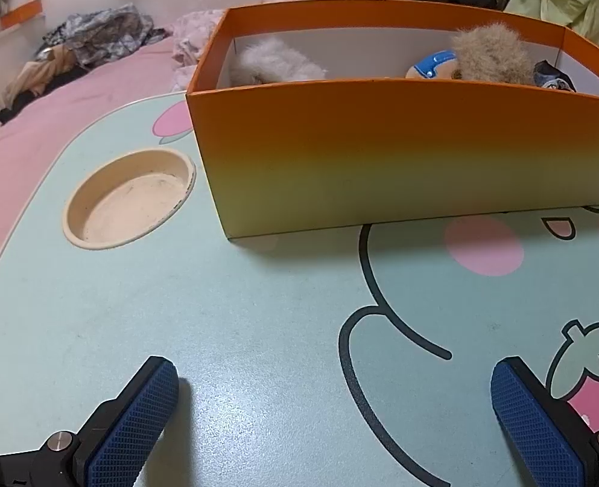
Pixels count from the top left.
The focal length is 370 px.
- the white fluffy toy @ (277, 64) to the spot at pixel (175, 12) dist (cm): 130.4
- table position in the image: (247, 326)
